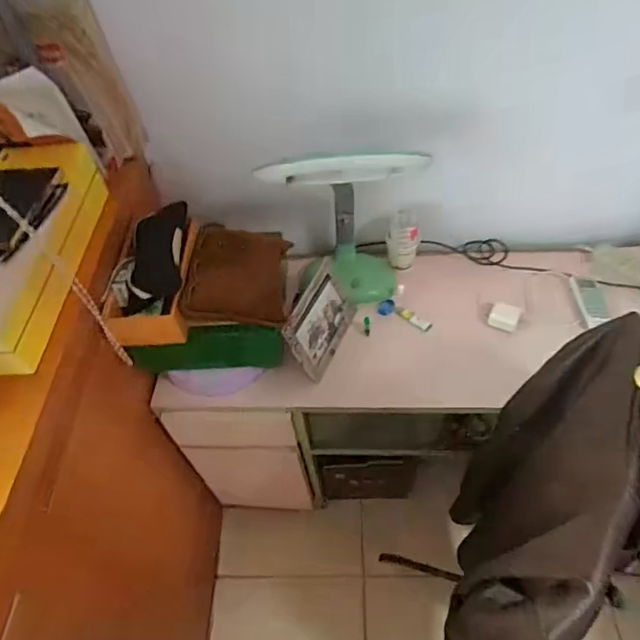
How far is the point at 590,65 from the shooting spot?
962 mm

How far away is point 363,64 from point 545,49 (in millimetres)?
364

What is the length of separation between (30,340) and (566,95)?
3.505 feet

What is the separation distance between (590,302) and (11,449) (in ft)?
3.314

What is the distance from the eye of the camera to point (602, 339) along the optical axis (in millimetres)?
696

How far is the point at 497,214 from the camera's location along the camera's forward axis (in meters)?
1.160

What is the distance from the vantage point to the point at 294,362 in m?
0.921

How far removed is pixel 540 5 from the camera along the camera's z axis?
2.981 feet

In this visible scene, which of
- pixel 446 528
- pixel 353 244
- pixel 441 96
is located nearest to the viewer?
pixel 441 96

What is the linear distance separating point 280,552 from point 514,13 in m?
1.319

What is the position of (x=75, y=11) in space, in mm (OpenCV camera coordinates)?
(-367, -463, 741)

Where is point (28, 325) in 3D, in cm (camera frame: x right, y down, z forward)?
(-37.5, 0.7, 63.5)

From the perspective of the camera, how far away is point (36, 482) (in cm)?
59.7

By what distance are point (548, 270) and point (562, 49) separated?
16.89 inches

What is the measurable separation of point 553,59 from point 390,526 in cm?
114.0

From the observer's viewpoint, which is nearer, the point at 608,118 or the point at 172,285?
the point at 172,285

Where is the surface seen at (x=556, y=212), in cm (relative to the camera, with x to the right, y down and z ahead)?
(54.1, -24.5, 113.0)

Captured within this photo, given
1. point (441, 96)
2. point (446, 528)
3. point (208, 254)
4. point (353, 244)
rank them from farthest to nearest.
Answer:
1. point (446, 528)
2. point (353, 244)
3. point (441, 96)
4. point (208, 254)

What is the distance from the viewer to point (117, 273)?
823 millimetres

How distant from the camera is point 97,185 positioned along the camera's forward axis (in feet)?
2.681

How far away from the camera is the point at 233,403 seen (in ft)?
3.425

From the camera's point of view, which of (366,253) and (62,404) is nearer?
(62,404)

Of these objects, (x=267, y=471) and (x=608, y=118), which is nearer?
(x=608, y=118)
